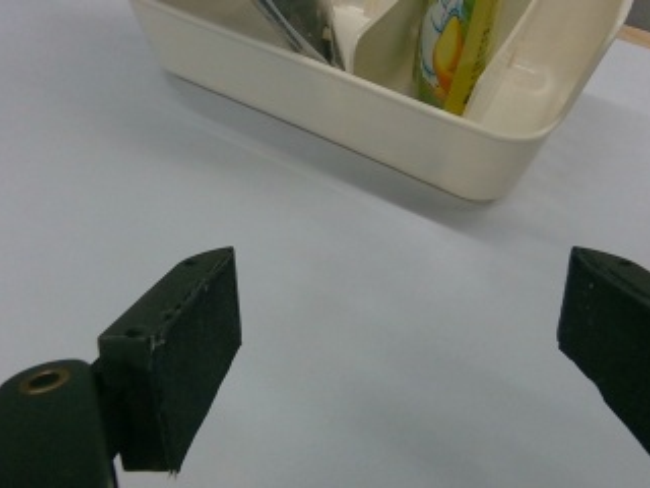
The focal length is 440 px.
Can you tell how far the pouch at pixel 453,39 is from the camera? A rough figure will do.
Estimated at 17 cm.
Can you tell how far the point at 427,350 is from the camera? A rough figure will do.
Estimated at 17 cm.
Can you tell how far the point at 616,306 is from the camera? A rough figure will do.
Estimated at 8 cm.
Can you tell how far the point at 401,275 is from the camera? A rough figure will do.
Estimated at 19 cm.
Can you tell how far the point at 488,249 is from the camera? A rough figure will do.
Estimated at 19 cm.
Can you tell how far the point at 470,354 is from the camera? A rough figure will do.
Estimated at 16 cm.
